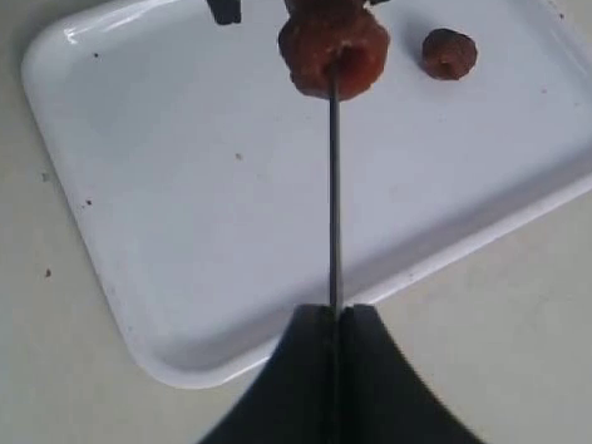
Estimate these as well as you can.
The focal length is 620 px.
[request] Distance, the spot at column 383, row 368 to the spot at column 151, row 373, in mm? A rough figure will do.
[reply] 179
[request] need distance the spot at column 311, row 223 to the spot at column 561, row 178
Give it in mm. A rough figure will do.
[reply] 120
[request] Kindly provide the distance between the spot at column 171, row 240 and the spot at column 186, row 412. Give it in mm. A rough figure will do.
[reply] 72
